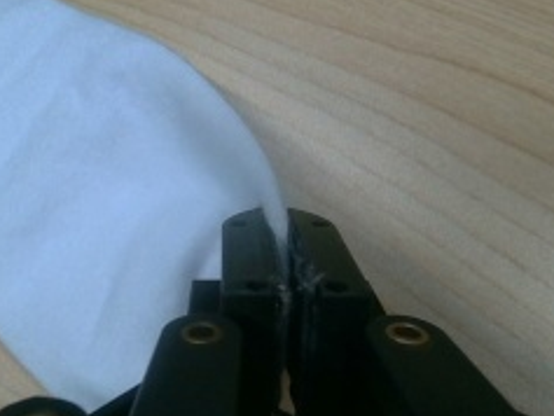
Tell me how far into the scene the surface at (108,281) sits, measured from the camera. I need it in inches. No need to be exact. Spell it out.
Five inches

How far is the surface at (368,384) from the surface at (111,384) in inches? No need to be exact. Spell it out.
Two inches

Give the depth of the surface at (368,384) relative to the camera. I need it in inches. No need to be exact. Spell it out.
Three inches

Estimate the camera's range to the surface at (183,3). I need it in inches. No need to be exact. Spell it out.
Six inches

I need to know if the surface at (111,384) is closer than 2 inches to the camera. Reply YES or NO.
NO

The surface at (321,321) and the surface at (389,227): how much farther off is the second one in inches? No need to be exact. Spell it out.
Two inches

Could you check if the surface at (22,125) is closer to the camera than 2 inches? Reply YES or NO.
NO

